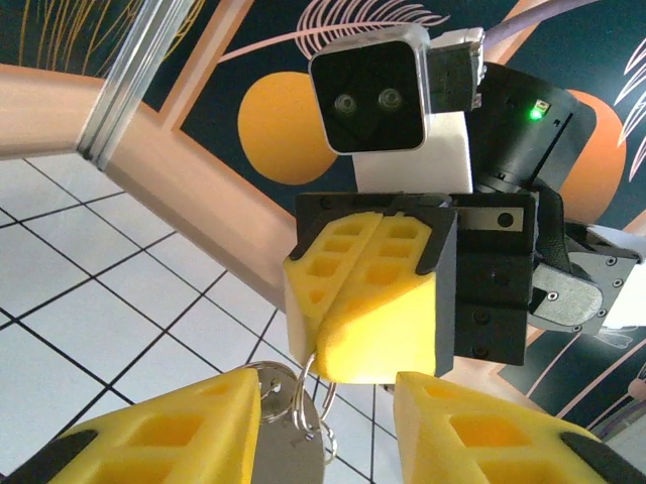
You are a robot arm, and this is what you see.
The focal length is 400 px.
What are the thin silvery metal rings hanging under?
The far yellow gripper
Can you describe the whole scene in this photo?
A robot gripper with yellow fingers reaches in from the bottom edge, facing another dark robotic arm that also has a yellow gripper and a camera on it. Some silvery metal rings hang between them. Behind are a white surface with a grid of dark lines and a dark wall decorated with orange circles and leafy line patterns.
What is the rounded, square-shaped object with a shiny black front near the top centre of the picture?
It is a camera with two lenses in a silvery casing.
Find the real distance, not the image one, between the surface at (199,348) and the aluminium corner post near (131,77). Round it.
45 centimetres
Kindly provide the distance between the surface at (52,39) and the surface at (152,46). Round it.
16 centimetres
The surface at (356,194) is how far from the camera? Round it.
17 centimetres
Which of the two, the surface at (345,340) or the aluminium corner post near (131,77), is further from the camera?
The aluminium corner post near (131,77)
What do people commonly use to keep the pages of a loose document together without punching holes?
A paper clip or staple
